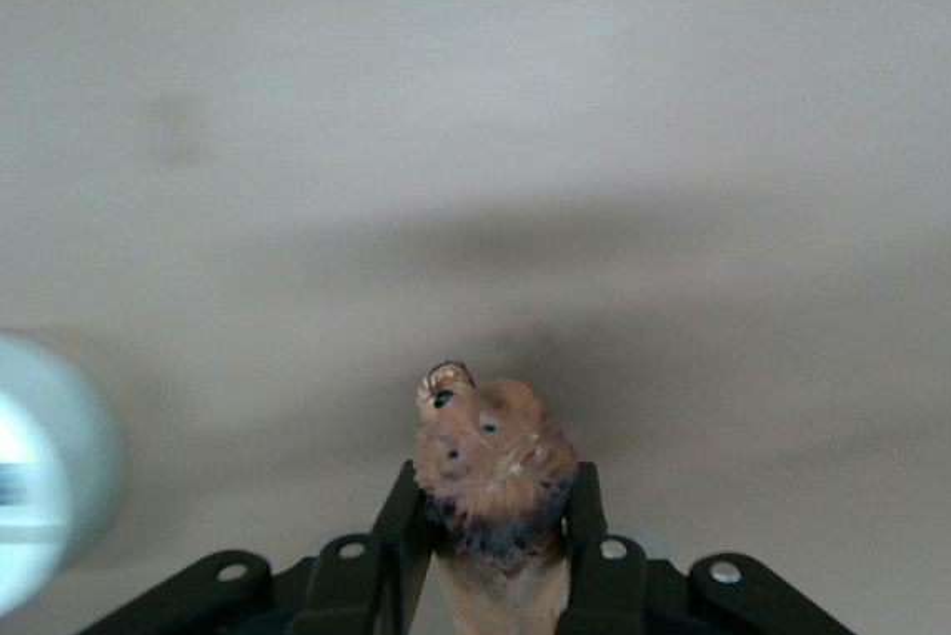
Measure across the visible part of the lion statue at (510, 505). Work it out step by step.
Actual span ≈ 2.8 cm
Edges: (428, 505), (565, 505)
Apparent span = 565 - 428 = 137 px
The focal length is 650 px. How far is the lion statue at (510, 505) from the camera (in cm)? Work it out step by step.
Distance from the camera = focal length * actual span / apparent span = 650 * 2.8 / 137 = 13.3 cm
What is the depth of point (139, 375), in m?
0.28
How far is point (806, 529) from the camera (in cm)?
31.3
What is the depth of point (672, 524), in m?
0.31
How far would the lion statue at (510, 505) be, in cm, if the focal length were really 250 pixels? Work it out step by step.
Distance from the camera = focal length * actual span / apparent span = 250 * 2.8 / 137 = 5.1 cm
